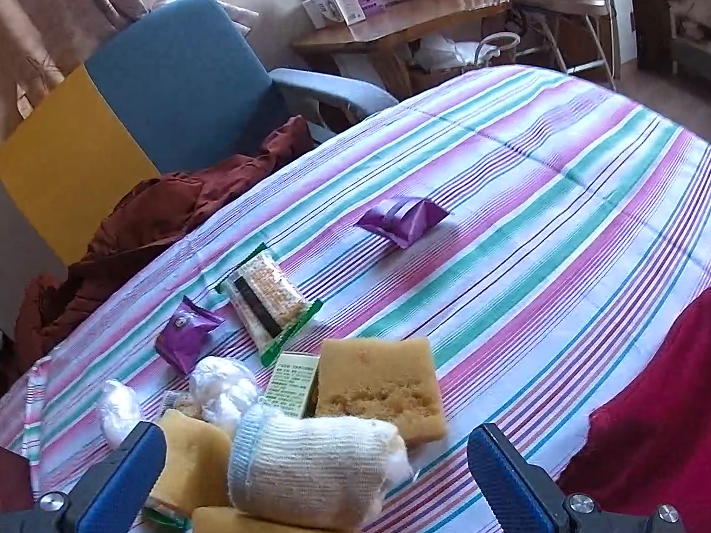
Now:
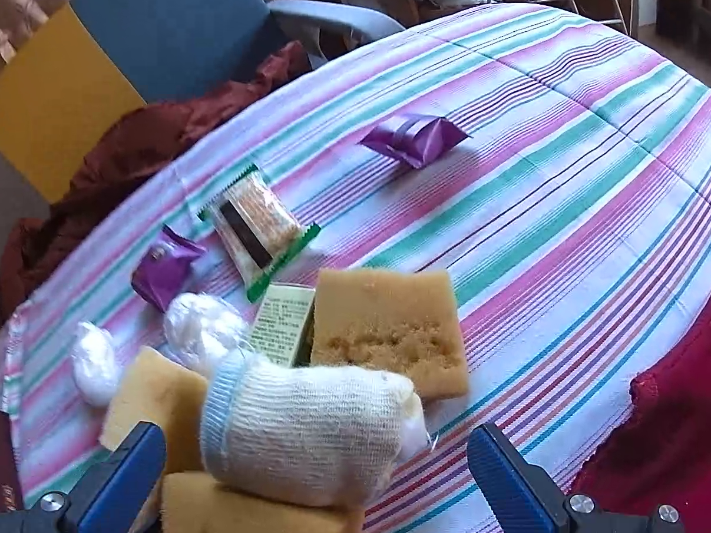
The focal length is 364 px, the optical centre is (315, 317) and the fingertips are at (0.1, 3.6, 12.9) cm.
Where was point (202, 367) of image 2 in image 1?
[220, 423]
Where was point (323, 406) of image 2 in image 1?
[326, 445]
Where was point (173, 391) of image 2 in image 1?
[196, 444]
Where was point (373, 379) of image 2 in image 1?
[365, 425]
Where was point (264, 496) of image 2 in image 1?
[279, 520]
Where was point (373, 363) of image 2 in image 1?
[366, 414]
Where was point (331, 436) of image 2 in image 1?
[332, 468]
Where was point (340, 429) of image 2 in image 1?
[340, 462]
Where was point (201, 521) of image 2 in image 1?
out of view
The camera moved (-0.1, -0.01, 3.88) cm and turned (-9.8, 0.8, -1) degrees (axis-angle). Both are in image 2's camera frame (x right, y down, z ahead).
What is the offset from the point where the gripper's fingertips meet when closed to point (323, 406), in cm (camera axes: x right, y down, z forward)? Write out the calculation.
Same point in image 1: (326, 445)
Lens distortion: too large to triangulate
Depth ≈ 11.5 cm
Right of the camera = (x - centre x) * depth / focal length = (323 - 315) * 11.5 / 364 = 0.3 cm
Down from the camera = (y - centre y) * depth / focal length = (406 - 317) * 11.5 / 364 = 2.8 cm
From the fingertips = (right, down, depth) - fingertips = (0.3, 2.8, 11.5) - (0.1, 3.6, 12.9) = (0.2, -0.8, -1.4) cm
Between the fingers? maybe
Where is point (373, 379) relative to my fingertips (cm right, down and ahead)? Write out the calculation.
Same point in image 1: (365, 425)
Lens distortion: too large to triangulate
Depth ≈ 12.0 cm
Right of the camera = (x - centre x) * depth / focal length = (373 - 315) * 12.0 / 364 = 1.9 cm
Down from the camera = (y - centre y) * depth / focal length = (379 - 317) * 12.0 / 364 = 2.0 cm
From the fingertips = (right, down, depth) - fingertips = (1.9, 2.0, 12.0) - (0.1, 3.6, 12.9) = (1.8, -1.6, -0.9) cm
Between the fingers? maybe
